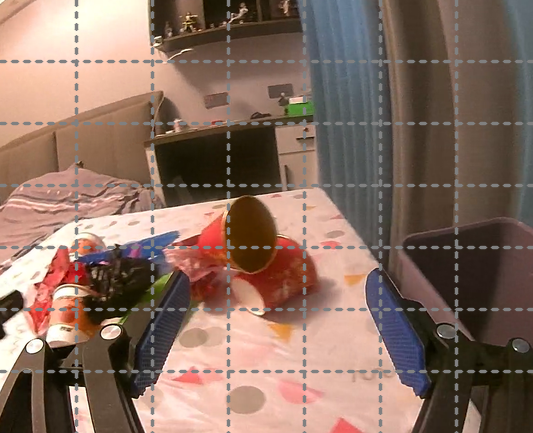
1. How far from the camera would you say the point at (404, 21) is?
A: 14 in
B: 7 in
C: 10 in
A
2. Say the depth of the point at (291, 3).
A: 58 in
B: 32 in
A
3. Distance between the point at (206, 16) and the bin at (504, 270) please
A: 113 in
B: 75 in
B
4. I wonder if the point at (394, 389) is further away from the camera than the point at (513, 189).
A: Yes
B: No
B
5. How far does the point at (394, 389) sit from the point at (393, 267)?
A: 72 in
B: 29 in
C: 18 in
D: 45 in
C
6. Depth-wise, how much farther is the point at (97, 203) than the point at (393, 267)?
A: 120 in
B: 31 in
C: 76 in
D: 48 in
B
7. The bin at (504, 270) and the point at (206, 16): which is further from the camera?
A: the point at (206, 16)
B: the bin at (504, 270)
A
